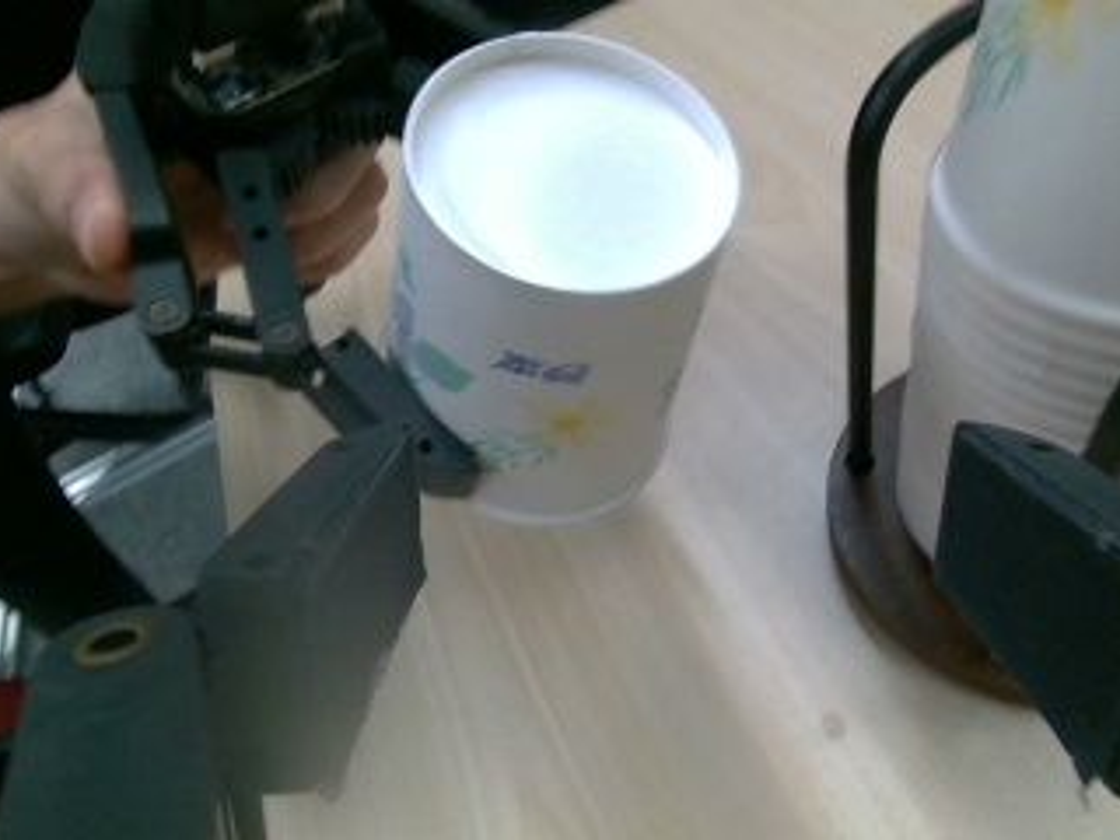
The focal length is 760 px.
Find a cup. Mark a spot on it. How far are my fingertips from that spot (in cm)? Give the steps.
Where the fingertips would meet: pixel (671, 463), depth ≈ 11.2 cm
Cup: pixel (568, 152), depth ≈ 12.3 cm
Forward = object depth - fingertip depth = 12.3 - 11.2 = 1.1 cm
Right of the fingertips ≈ -1.6 cm
Down from the fingertips ≈ -5.0 cm
Total distance = √(forward² + right² + down²) = √(1.1² + (-1.6)² + (-5.0)²) = 5.4 cm
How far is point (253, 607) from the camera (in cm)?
6.3
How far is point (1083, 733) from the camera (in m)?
0.073
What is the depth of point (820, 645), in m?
0.206
